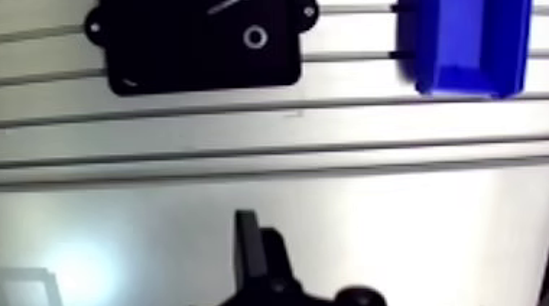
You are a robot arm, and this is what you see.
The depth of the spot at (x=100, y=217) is 24 in.
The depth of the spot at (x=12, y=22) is 22 in.
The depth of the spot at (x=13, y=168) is 24 in.
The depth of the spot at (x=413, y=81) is 23 in.
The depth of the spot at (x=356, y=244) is 25 in.
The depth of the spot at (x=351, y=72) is 23 in.
